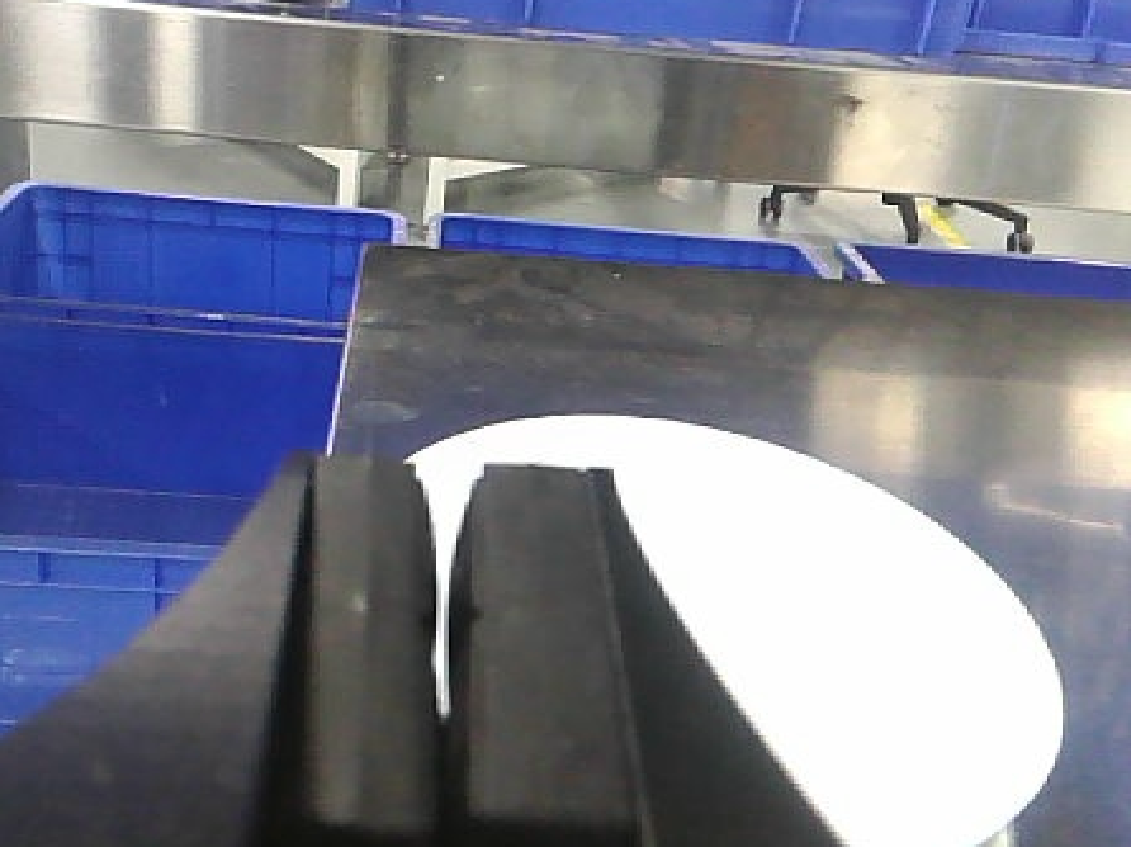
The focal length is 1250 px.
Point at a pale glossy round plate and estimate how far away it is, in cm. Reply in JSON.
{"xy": [886, 663], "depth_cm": 34.2}
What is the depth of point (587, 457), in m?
0.41
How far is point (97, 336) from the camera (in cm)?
111.2
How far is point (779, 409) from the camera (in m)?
0.48
